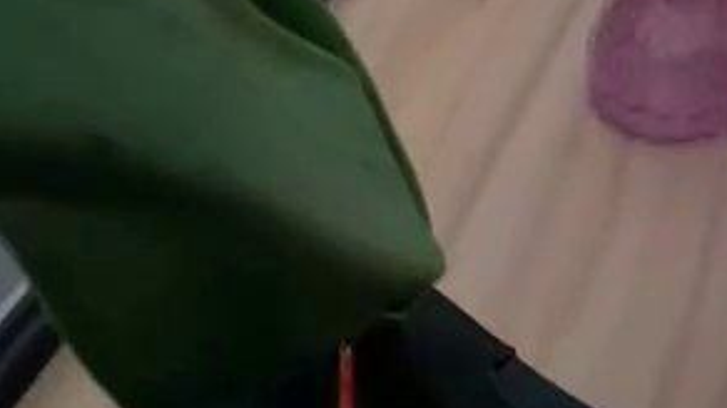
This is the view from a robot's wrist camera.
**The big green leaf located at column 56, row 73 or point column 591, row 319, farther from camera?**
Point column 591, row 319.

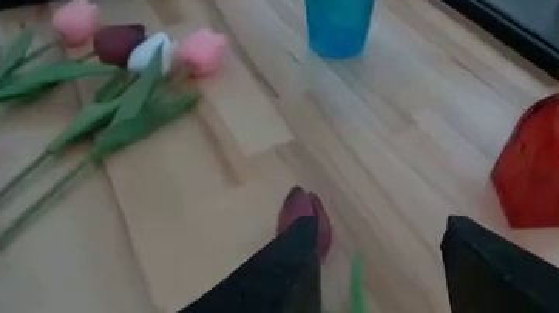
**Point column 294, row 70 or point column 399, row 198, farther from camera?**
Point column 294, row 70.

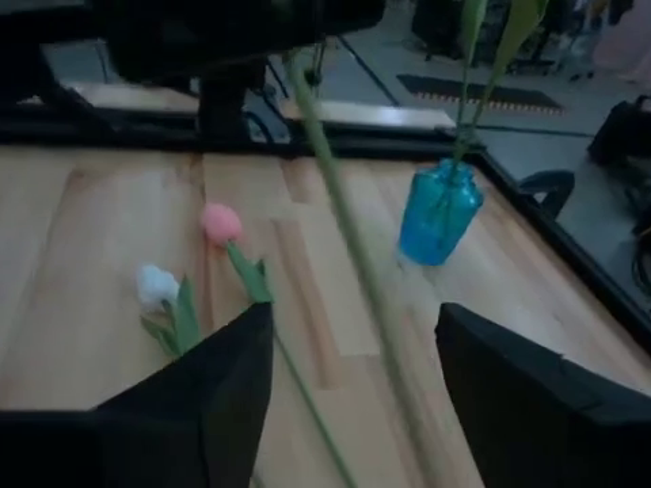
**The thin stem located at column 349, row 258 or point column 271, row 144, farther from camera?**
Point column 271, row 144.

